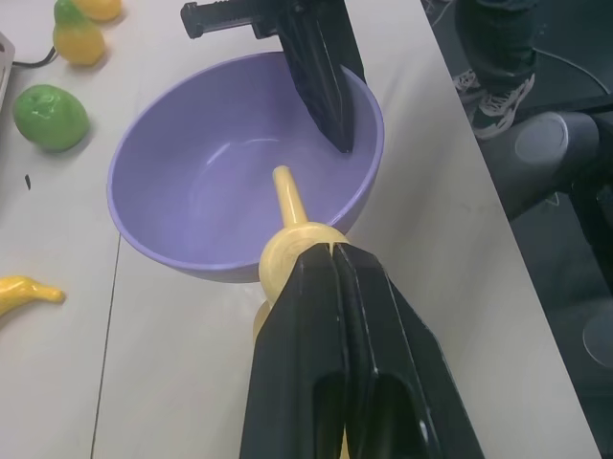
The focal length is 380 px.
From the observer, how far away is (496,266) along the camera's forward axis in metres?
0.319

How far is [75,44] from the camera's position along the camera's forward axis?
460mm

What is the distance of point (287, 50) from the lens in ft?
0.635

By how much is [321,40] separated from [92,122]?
37.3 cm

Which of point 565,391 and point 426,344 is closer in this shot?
point 426,344

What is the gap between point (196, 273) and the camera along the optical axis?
14.5cm

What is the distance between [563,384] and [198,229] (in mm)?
280

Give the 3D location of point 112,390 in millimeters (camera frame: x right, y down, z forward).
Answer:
(-155, 129, 301)

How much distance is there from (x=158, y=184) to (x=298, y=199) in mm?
102

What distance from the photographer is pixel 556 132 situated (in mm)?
435

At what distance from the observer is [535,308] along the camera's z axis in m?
0.300

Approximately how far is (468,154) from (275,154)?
0.240 meters

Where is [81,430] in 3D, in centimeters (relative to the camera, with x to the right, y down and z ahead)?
(-17.4, 15.6, 29.0)

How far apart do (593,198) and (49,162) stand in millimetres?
601

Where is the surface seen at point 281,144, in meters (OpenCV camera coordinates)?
(-0.015, -0.050, 0.221)

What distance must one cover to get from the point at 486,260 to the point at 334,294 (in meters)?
0.294

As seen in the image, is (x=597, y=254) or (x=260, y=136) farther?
(x=597, y=254)

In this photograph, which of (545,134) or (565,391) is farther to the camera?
(545,134)

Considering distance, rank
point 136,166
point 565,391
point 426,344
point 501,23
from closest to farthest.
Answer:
1. point 426,344
2. point 136,166
3. point 565,391
4. point 501,23

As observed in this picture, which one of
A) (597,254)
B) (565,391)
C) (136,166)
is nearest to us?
(136,166)

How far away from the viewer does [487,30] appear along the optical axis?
84.0cm

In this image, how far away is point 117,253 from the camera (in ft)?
1.175

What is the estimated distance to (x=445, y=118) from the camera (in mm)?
397
